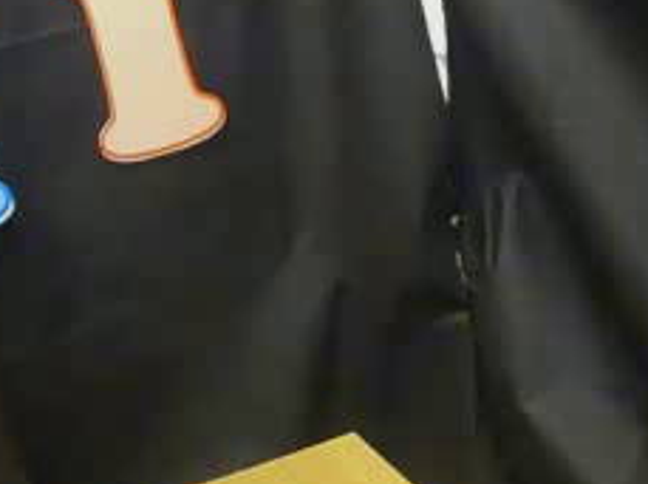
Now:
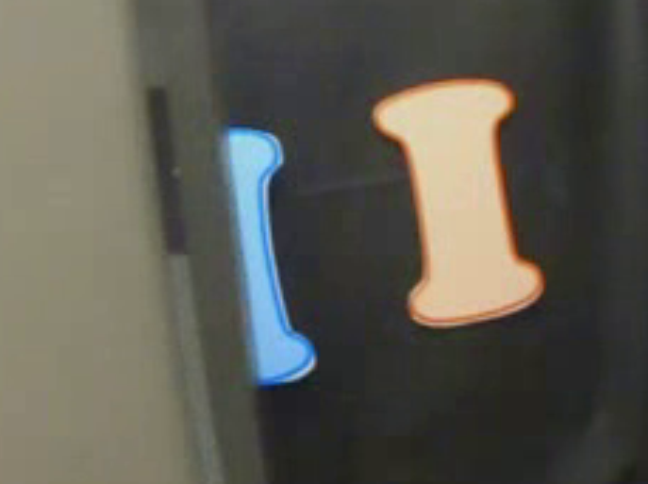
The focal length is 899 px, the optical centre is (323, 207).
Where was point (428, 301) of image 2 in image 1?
[116, 139]
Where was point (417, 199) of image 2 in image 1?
[96, 45]
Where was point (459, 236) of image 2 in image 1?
[140, 76]
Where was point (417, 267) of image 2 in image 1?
[102, 108]
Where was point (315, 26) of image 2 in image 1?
out of view
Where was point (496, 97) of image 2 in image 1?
out of view
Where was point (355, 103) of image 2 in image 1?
out of view
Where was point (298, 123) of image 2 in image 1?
out of view
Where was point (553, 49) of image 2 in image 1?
out of view
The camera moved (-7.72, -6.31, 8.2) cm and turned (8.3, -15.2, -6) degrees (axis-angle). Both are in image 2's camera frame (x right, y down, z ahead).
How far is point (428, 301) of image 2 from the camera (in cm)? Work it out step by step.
Match in image 1: (116, 139)
Lens distortion: too large to triangulate
Depth by eye ≈ 100.9 cm
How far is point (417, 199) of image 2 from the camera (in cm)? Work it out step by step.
Match in image 1: (96, 45)
Lens distortion: too large to triangulate
Depth by eye ≈ 101.1 cm
